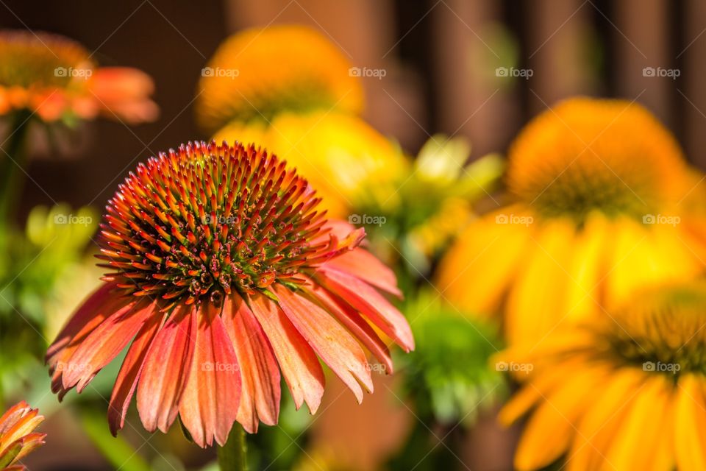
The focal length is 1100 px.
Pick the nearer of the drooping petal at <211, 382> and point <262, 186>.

The drooping petal at <211, 382>.

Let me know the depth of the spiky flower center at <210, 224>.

20 cm.

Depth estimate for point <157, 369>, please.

19 cm.

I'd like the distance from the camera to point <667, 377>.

24 cm.

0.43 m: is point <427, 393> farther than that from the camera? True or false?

False.

